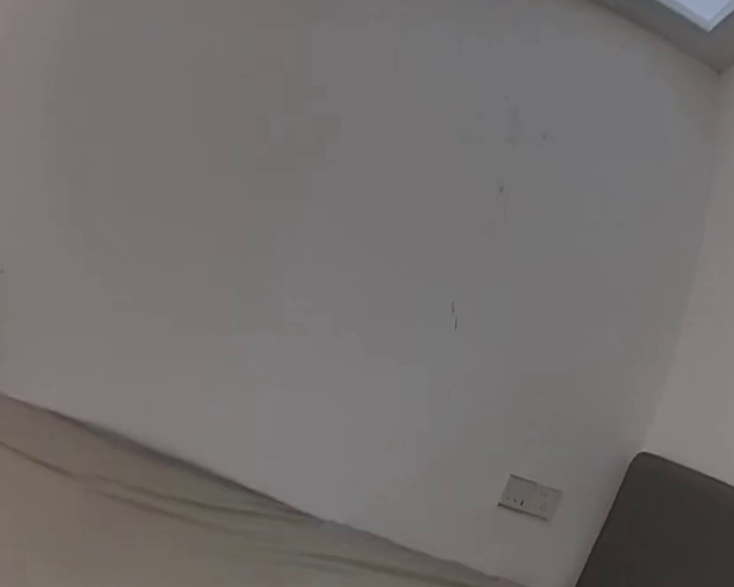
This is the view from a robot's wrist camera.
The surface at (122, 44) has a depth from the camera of 1444mm.
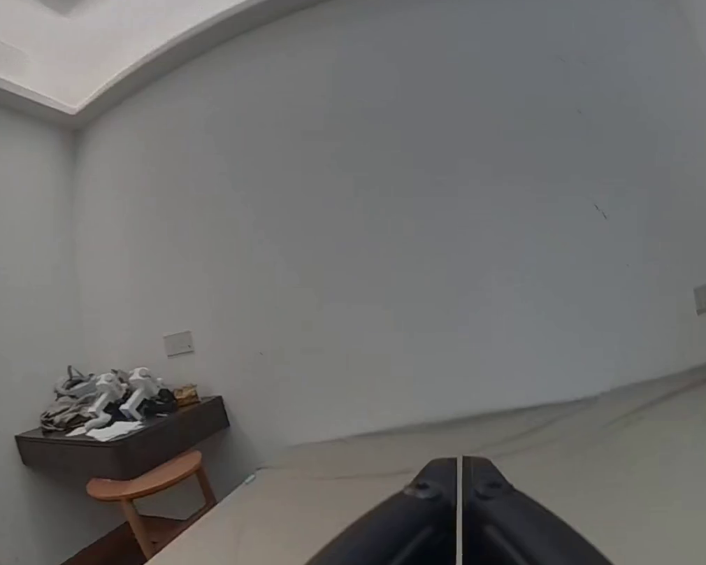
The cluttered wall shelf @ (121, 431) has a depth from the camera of 1201mm.
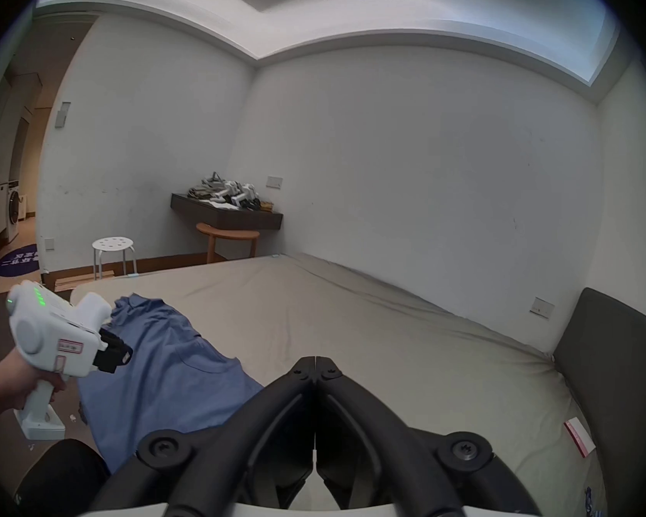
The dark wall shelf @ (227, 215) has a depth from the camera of 1339mm.
